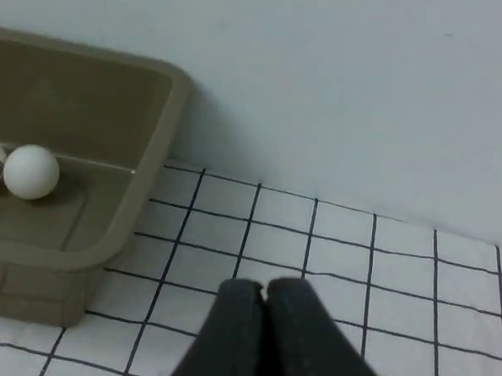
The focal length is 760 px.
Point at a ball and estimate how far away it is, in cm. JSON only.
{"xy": [30, 171], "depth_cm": 54.8}
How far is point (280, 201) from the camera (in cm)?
61.7
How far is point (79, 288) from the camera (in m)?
0.457
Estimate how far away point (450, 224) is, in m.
0.605
